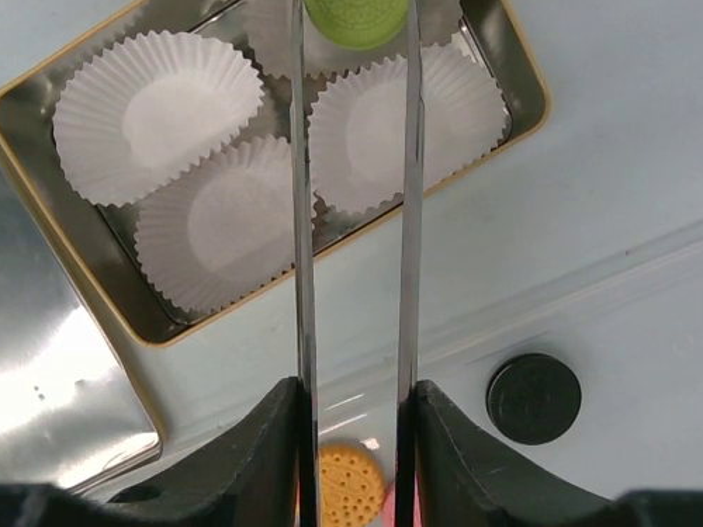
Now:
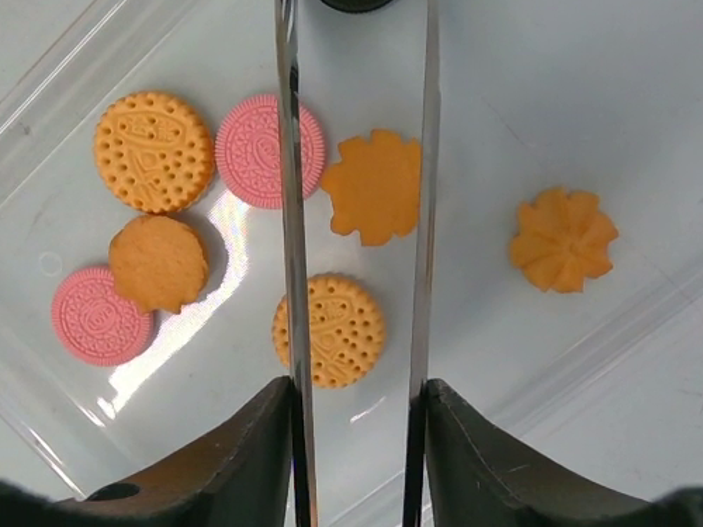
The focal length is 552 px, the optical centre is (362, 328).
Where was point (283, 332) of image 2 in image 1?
out of view
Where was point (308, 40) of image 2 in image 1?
hidden
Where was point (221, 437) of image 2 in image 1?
on the gripper
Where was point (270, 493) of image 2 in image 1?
on the gripper
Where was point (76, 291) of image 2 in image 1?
out of view
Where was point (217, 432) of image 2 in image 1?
on the gripper
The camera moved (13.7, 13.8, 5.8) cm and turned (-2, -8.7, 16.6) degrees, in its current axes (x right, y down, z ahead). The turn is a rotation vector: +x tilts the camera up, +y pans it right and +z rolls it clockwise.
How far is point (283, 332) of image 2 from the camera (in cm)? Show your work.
Match in image 1: out of view, so can't triangulate
Depth ≈ 23.5 cm
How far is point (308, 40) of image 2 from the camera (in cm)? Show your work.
Match in image 1: hidden, so can't triangulate
Depth ≈ 21.8 cm
